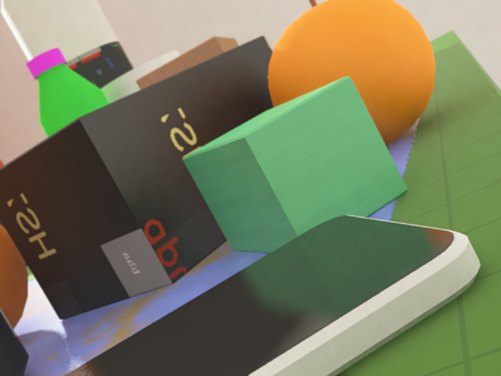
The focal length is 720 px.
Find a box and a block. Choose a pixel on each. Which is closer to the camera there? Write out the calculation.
Box: pixel (129, 185), depth ≈ 26.2 cm
Block: pixel (296, 169), depth ≈ 20.3 cm
Compare the depths: 20.3 < 26.2
Answer: block
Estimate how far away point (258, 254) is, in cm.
23.8
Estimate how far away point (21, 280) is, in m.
0.321
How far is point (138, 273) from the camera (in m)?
0.271
